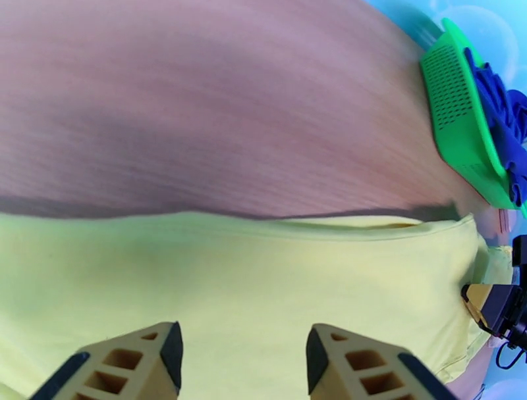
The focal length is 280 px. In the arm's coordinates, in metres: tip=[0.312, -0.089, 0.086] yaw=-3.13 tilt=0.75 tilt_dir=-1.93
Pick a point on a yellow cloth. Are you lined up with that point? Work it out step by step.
Yellow cloth: at (263, 276)
Going straight down, the gripper lands at: (210, 305)
Gap right in the image ~ 0.036 m
Gap up in the image ~ 0.018 m
Image right, in the arm's axes = (cos(yaw), sin(yaw)) = (cos(-3.13), sin(-3.13)) = (-1.000, -0.012)
Image up, in the arm's axes = (-sin(yaw), cos(yaw)) = (0.012, -1.000)
Move = gap right * image right + gap up * image up = 0.036 * (-1.000, -0.012) + 0.018 * (0.012, -1.000) = (-0.036, -0.018) m
Goal = tip + move = (0.312, -0.089) + (-0.036, -0.018) = (0.276, -0.107) m
Length of the move = sqrt((-0.036)**2 + (-0.018)**2) = 0.040 m
Lined up (within 0.02 m)? 0.040 >= 0.02, so no
